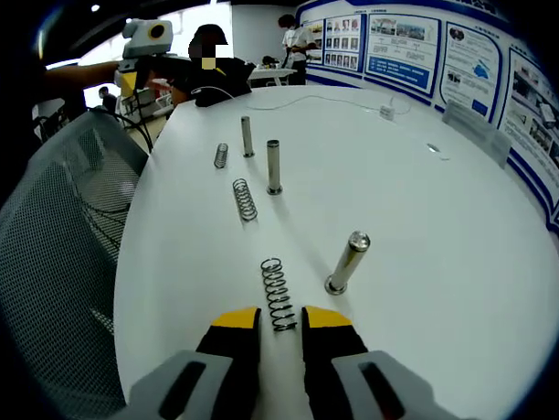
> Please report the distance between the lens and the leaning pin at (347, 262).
About 9.9 centimetres.
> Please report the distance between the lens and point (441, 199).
About 20.3 centimetres.
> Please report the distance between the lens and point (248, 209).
About 18.8 centimetres.
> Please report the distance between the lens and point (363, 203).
About 19.4 centimetres.
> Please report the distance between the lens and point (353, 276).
About 13.6 centimetres.
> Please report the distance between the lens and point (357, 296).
About 12.4 centimetres.
